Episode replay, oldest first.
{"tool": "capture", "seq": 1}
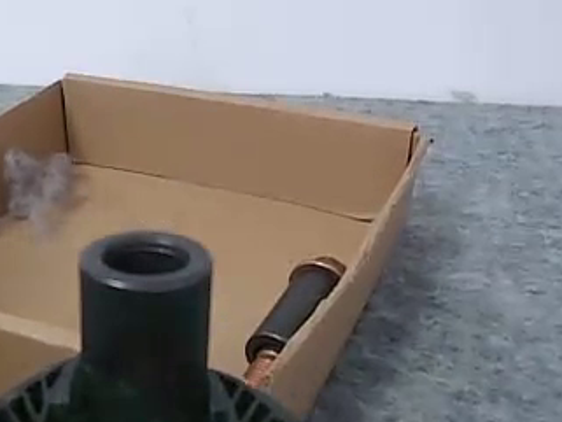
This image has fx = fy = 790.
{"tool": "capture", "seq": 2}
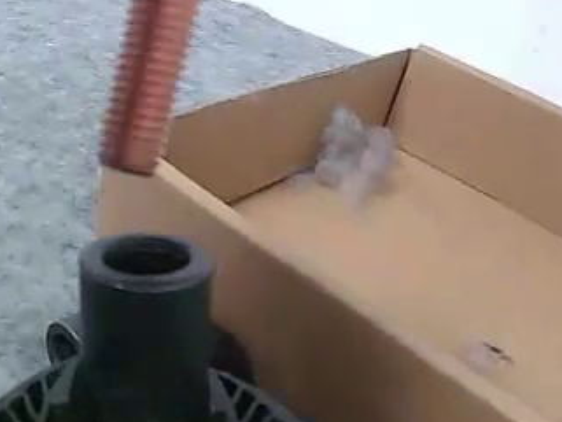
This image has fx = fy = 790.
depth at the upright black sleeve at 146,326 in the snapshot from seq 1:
10 cm.
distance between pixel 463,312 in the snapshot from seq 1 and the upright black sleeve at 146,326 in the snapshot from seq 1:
17 cm.
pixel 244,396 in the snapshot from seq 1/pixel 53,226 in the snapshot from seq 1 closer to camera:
Pixel 244,396 in the snapshot from seq 1.
